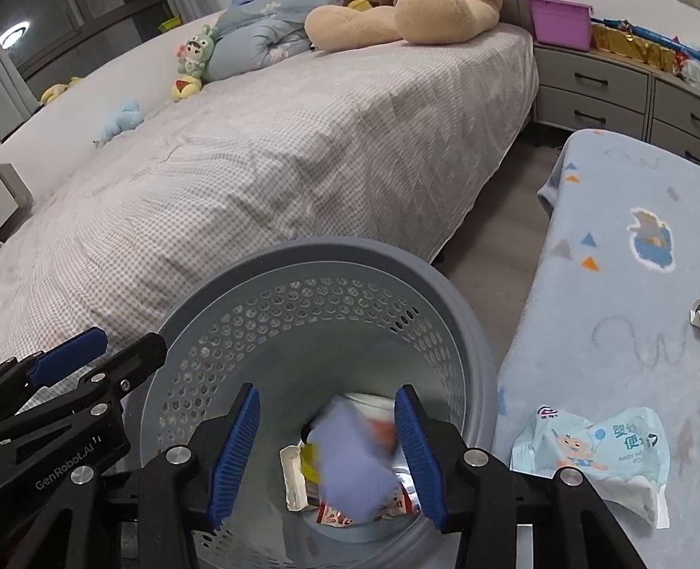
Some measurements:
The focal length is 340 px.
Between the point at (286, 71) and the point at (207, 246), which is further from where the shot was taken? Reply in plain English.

Checking the point at (207, 246) against the point at (286, 71), the farther from the camera turns out to be the point at (286, 71).

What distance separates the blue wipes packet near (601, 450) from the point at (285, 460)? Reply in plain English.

As the crow flies, the blue wipes packet near (601, 450) to the point at (285, 460) is 35.6 cm.

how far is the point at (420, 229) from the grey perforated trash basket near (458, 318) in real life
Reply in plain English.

Measured in 3D, the distance from the grey perforated trash basket near (458, 318) to the point at (420, 229) is 46.2 cm.

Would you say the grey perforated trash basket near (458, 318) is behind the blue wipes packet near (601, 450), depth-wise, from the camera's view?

yes

